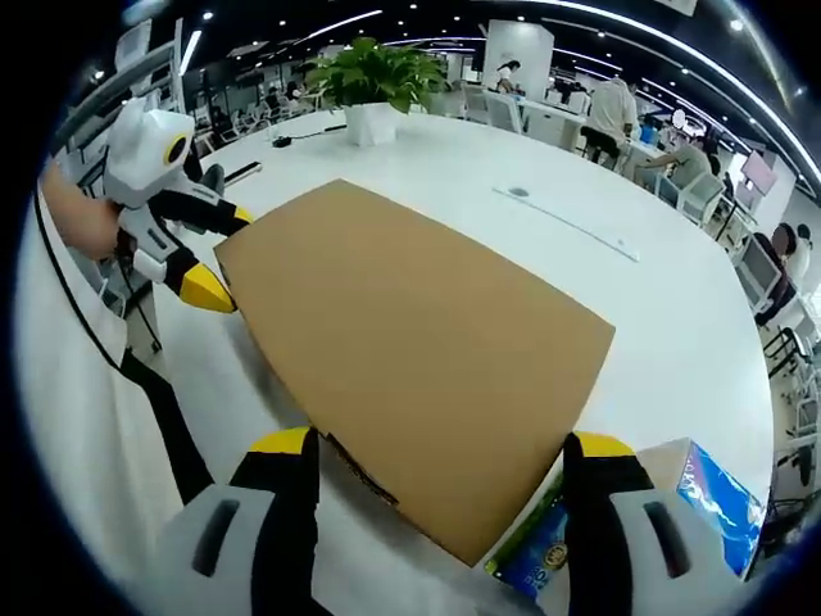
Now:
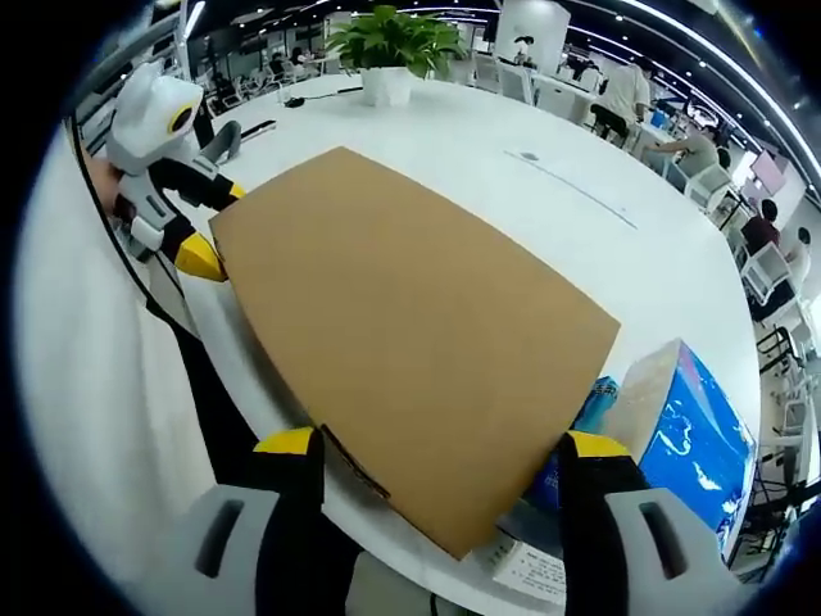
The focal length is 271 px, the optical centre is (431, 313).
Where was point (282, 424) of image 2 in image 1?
hidden
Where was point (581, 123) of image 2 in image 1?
[572, 148]
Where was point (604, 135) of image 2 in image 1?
[596, 158]
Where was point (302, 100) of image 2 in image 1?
[289, 140]
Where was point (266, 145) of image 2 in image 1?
[252, 186]
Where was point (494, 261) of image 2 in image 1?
[467, 360]
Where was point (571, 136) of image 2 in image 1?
[563, 165]
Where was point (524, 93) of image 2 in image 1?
[512, 121]
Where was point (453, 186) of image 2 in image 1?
hidden
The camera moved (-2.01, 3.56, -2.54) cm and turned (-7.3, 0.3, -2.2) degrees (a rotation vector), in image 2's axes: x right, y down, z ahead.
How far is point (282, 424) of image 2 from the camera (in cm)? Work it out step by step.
Same point in image 1: hidden, so can't triangulate
Depth ≈ 17.9 cm
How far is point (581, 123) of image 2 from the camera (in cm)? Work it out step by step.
Same point in image 1: (572, 148)
Lens distortion: too large to triangulate
Depth ≈ 211.1 cm
